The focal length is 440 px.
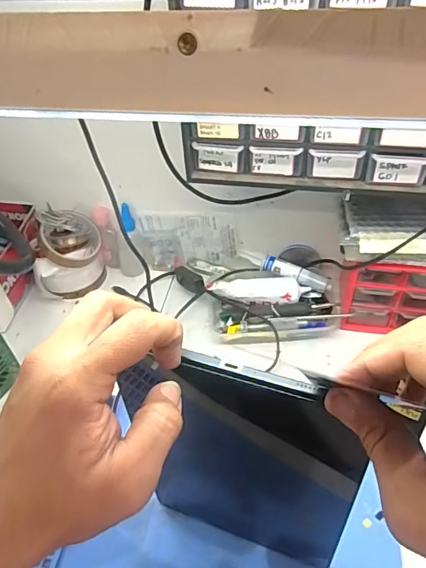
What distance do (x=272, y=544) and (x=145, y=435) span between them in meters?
0.280

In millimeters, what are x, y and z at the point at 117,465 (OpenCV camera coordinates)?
(-43, 83, 203)

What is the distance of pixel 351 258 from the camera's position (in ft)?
1.664

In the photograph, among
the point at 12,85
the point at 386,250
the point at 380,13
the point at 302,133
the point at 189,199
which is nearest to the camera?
the point at 380,13

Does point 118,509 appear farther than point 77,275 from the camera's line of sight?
No

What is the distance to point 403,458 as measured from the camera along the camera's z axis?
0.627ft

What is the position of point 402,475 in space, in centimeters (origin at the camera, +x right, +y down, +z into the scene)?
(7.8, 7.9, 18.4)

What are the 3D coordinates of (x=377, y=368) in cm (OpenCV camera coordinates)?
(7.7, 3.9, 20.7)

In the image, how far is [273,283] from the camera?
58.2 cm

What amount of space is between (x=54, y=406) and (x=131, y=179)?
1.487 ft

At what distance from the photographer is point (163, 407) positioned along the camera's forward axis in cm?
22.3

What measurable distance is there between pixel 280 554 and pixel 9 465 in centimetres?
30.2

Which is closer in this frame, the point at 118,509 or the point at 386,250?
the point at 118,509

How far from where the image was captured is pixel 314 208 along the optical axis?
0.629 meters

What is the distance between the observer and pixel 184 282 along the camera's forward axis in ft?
2.034

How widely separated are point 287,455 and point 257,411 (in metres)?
0.166

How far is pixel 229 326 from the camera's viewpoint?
0.595 metres

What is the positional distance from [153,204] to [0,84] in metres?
0.434

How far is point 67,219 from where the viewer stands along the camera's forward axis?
611mm

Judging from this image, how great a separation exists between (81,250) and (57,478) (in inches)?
18.47

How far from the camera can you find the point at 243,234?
65.4 cm

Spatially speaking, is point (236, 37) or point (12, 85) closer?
point (236, 37)

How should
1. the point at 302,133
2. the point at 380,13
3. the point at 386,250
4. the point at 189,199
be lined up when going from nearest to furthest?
the point at 380,13
the point at 302,133
the point at 386,250
the point at 189,199
